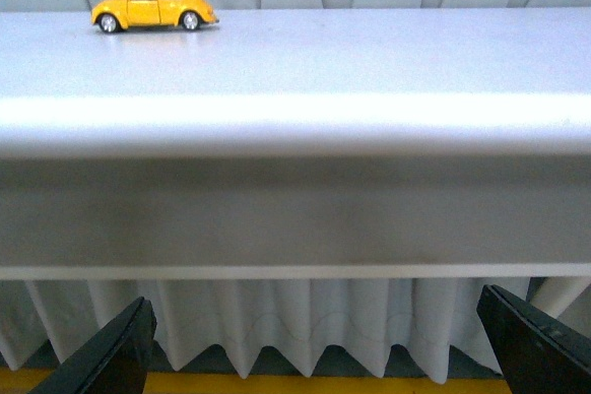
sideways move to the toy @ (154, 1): 11.3cm left.
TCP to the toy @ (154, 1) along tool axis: 34.5cm.
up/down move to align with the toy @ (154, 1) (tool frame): 5.0cm up.
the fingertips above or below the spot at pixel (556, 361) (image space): Above.
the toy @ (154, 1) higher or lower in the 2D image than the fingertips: Higher.
